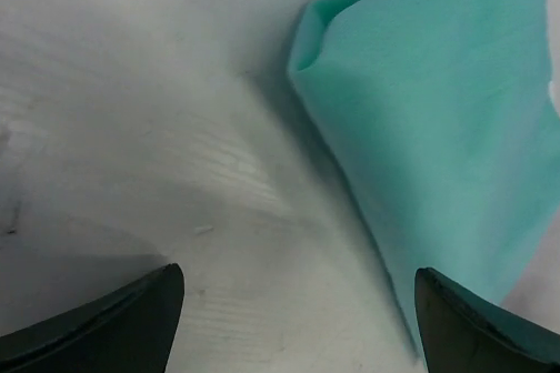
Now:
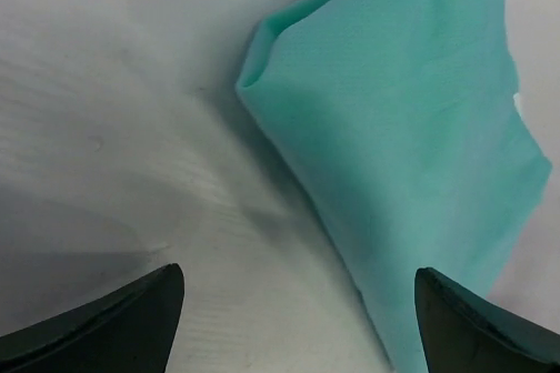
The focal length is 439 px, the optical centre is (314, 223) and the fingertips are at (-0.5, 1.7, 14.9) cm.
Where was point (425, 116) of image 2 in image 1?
[466, 103]
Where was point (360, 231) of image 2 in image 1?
[398, 217]
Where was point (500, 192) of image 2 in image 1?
[532, 181]
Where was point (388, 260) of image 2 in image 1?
[422, 246]
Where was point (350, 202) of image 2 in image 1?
[390, 187]
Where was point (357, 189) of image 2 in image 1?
[398, 174]
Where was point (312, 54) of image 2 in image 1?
[364, 38]
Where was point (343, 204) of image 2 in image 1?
[383, 190]
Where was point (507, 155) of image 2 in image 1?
[539, 145]
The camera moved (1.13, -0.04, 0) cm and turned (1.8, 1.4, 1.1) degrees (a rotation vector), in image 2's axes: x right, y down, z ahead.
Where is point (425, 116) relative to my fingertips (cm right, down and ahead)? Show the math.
Match in image 1: (466, 103)
Lens distortion: small
Without the rotation = (466, 103) rotated by (-1.8, -1.4, -1.1) degrees = (451, 116)
Shift in x = 451 − 425 = 26 px
Pixels from centre = 451 − 314 = 137 px
Depth = (focal length × move right − pixels from centre × move ahead) / shift = (439 × 1.13 − 137 × 0) / 26 = (496.07 − 0) / 26 = 496.07 / 26 = 19.1 cm
Right of the camera = (x − centre x) × depth / focal length = (425 − 314) × 19.1 / 439 = 4.8 cm
Down from the camera = (y − centre y) × depth / focal length = (116 − 223) × 19.1 / 439 = -4.7 cm
From the fingertips = (right, down, depth) − fingertips = (4.8, -4.7, 19.1) − (-0.5, 1.7, 14.9) = (5.3, -6.4, 4.2) cm
Between the fingers? no
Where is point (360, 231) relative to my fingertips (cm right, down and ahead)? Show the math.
Match in image 1: (398, 217)
Lens distortion: small
Without the rotation = (398, 217) rotated by (-1.8, -1.4, -1.1) degrees = (387, 229)
Shift in x = 387 − 360 = 27 px
Pixels from centre = 387 − 314 = 73 px
Depth = (focal length × move right − pixels from centre × move ahead) / shift = (439 × 1.13 − 73 × 0) / 27 = (496.07 − 0) / 27 = 496.07 / 27 = 18.4 cm
Right of the camera = (x − centre x) × depth / focal length = (360 − 314) × 18.4 / 439 = 1.9 cm
Down from the camera = (y − centre y) × depth / focal length = (231 − 223) × 18.4 / 439 = 0.3 cm
From the fingertips = (right, down, depth) − fingertips = (1.9, 0.3, 18.4) − (-0.5, 1.7, 14.9) = (2.4, -1.4, 3.5) cm
Between the fingers? no
